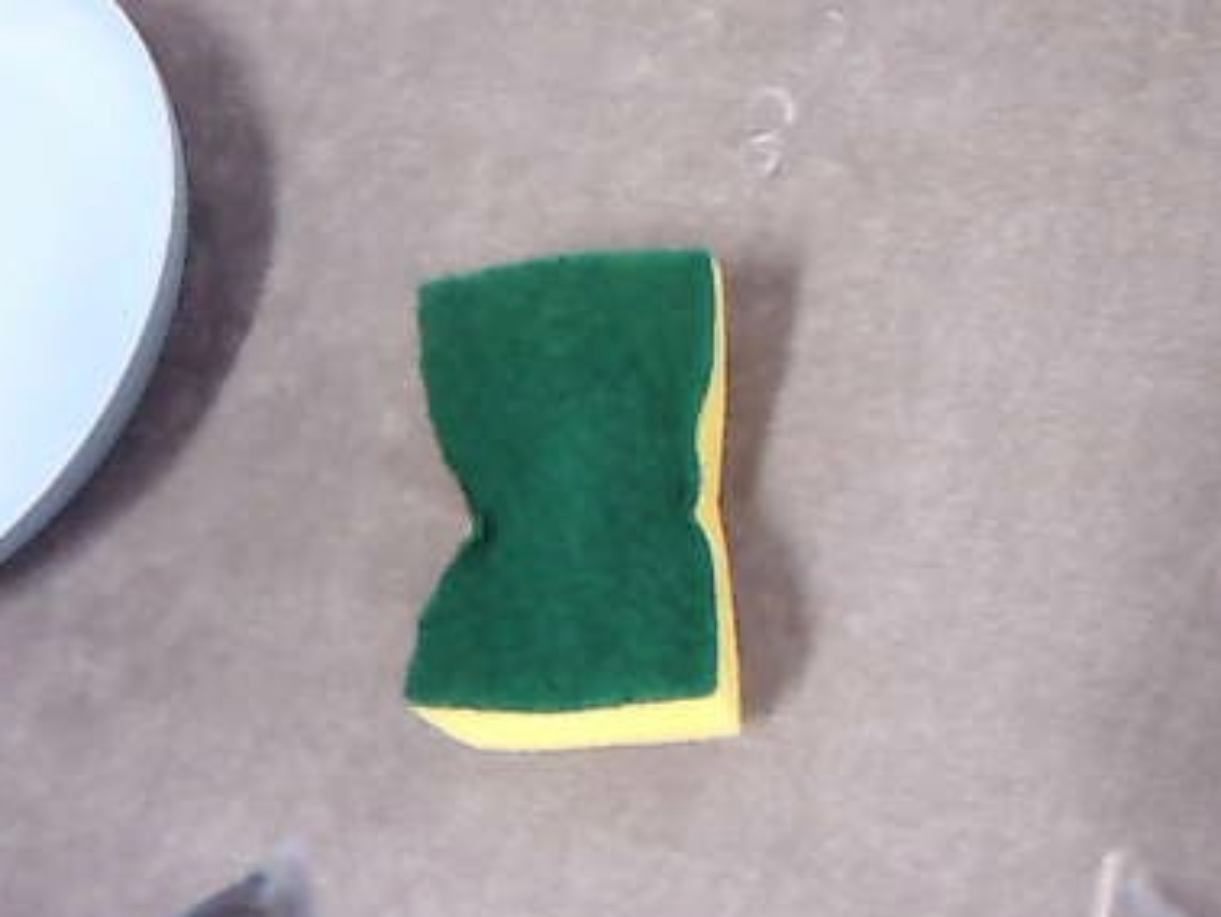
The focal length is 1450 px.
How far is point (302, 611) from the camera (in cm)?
34.4
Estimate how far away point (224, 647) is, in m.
0.347
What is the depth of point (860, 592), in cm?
31.1
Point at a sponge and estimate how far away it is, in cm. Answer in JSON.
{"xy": [576, 628], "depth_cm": 29.0}
